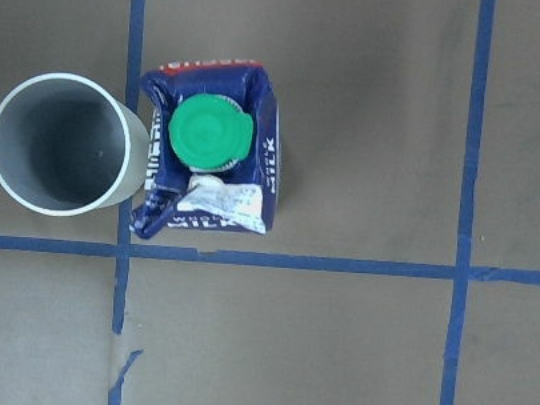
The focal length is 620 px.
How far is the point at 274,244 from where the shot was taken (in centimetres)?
44.9

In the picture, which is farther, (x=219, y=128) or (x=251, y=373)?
(x=251, y=373)

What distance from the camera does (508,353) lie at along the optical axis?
45.4cm

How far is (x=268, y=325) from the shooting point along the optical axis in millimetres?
451

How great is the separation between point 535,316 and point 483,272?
0.05 m

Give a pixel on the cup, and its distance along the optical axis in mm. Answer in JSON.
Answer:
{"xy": [63, 143], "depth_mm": 441}

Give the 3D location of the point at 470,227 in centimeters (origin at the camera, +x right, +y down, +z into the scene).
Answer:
(14.1, 1.8, 45.1)

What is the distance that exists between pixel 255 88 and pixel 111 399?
29.3cm

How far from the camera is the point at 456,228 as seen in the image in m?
0.45

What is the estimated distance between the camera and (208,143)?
0.25 metres

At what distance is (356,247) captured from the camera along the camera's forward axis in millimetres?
450

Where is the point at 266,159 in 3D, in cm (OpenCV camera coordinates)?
(-0.2, -1.9, 26.7)

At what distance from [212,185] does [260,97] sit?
43 millimetres

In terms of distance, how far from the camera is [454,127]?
44.8cm

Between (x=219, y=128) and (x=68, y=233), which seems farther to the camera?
(x=68, y=233)

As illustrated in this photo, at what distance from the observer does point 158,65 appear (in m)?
0.44

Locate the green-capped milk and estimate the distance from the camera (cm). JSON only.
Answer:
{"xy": [210, 151], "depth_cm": 25.3}

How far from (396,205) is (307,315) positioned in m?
0.10
